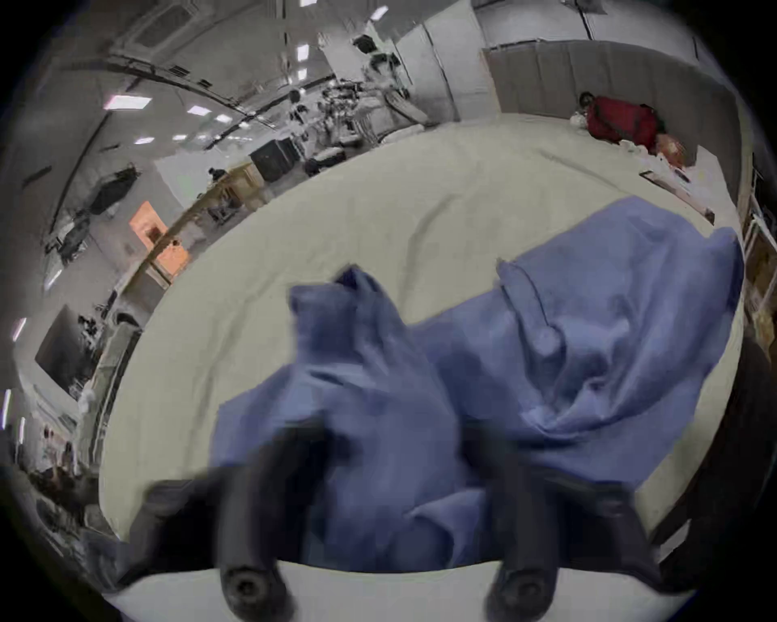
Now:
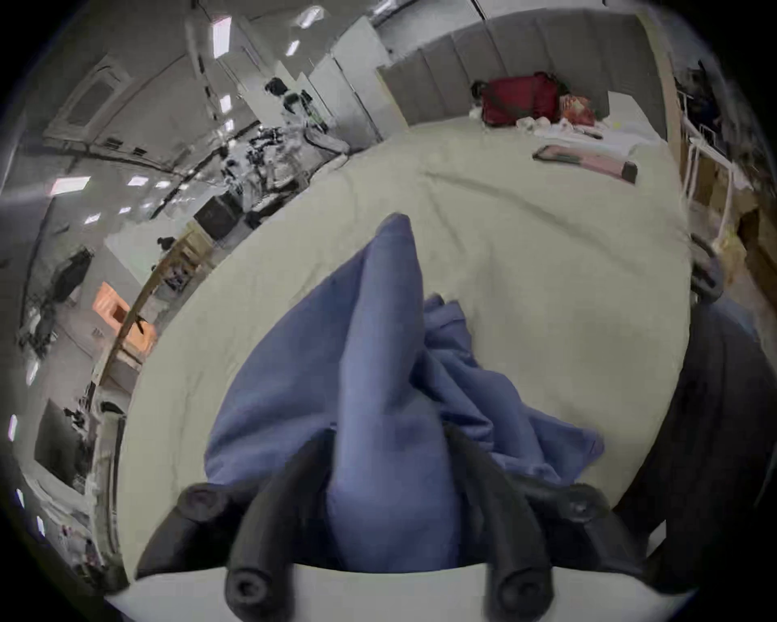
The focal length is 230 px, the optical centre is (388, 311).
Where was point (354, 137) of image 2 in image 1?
[433, 111]
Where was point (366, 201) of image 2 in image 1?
[487, 160]
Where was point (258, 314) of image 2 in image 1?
[369, 227]
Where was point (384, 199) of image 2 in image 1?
[509, 163]
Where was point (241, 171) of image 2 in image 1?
[310, 118]
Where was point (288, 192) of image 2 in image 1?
[351, 149]
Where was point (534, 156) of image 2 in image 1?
[640, 175]
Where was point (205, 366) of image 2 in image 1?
[280, 271]
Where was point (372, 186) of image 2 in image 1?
[488, 151]
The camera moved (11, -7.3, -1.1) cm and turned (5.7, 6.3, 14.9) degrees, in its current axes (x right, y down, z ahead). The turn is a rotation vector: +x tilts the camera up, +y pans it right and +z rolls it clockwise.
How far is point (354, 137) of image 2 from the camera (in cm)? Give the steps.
Same point in image 1: (433, 111)
Lens distortion: too large to triangulate
Estimated depth ≈ 309.8 cm
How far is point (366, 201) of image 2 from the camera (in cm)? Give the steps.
Same point in image 1: (487, 160)
Lens distortion: too large to triangulate
Estimated depth ≈ 39.1 cm
